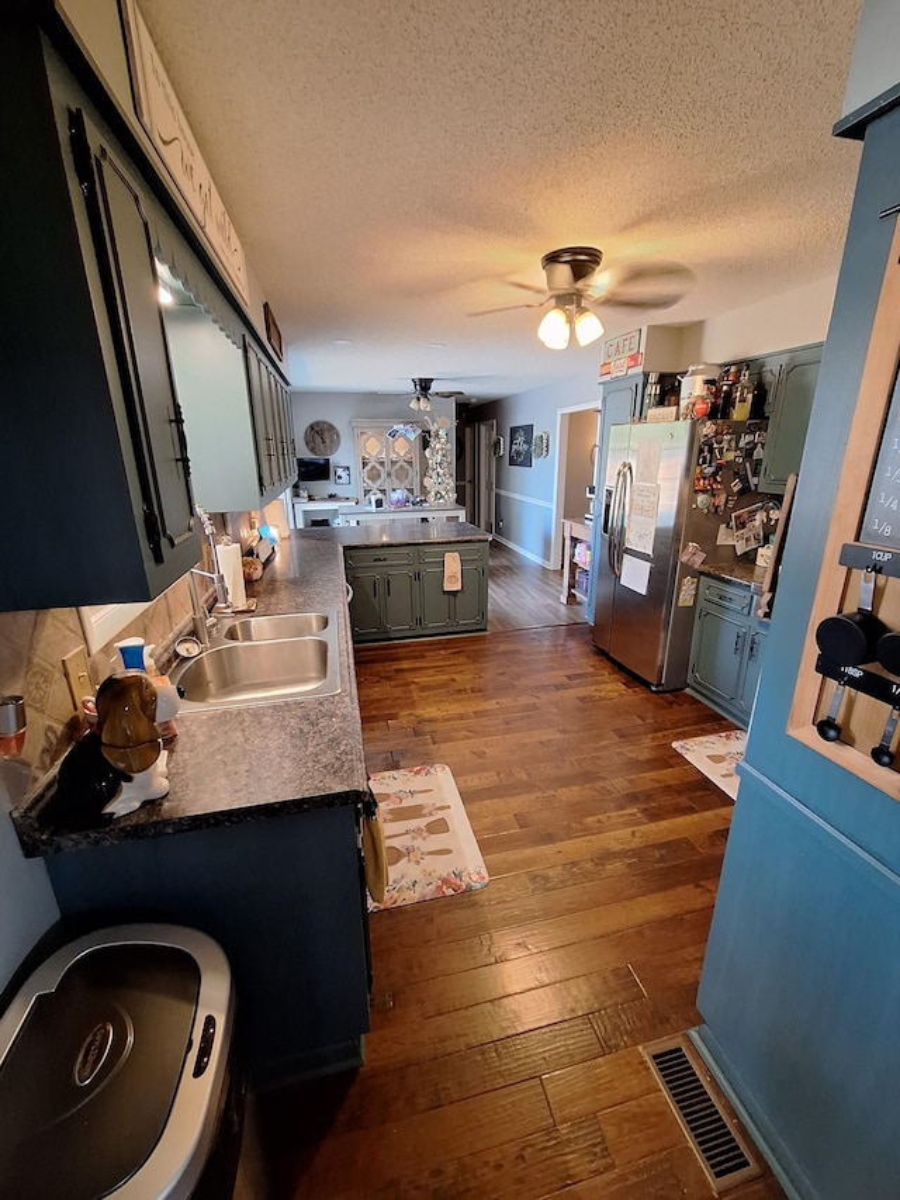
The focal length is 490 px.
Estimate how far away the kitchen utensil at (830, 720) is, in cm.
97.8
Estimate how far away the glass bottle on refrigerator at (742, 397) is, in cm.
289.3
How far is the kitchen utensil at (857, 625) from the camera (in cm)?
90.4
